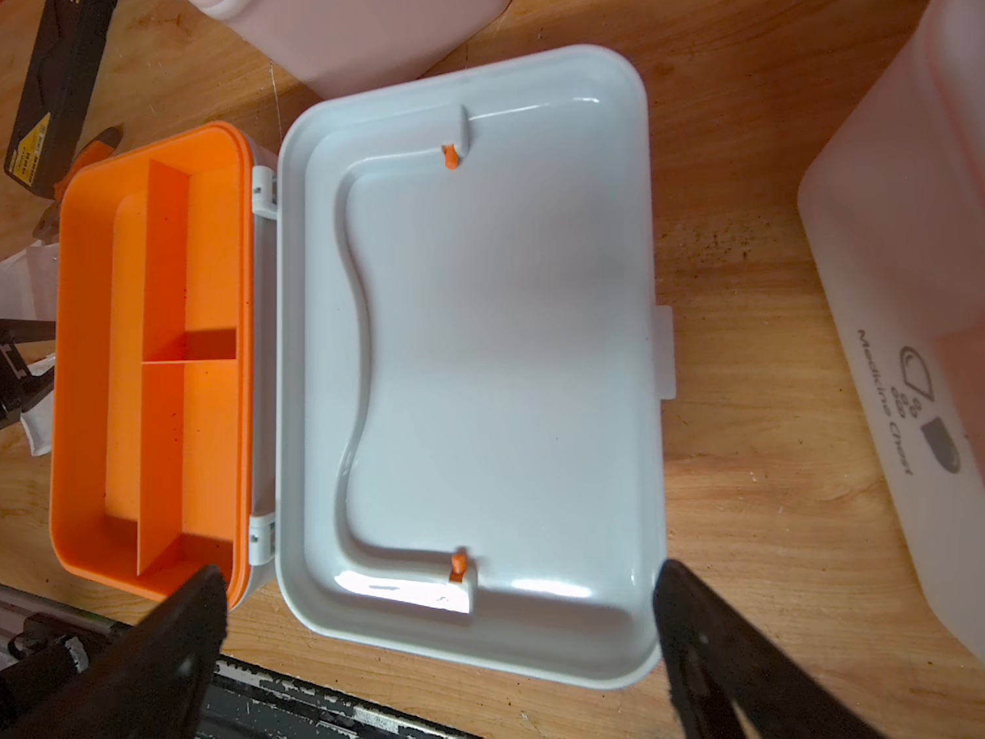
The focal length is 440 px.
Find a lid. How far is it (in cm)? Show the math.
Position in the image: (471, 326)
Edges: (278, 365), (671, 367)
Size in the image = √((671 − 278)² + (367 − 365)²) = 393 px
Physical size ≈ 16.6 cm
Depth = focal length × physical size / size in the image = 440 × 16.6 / 393 = 18.6 cm
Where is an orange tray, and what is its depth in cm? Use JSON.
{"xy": [156, 253], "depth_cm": 25.1}
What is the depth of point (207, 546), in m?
0.237
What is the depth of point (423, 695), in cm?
29.5
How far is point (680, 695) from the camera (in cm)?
8.7
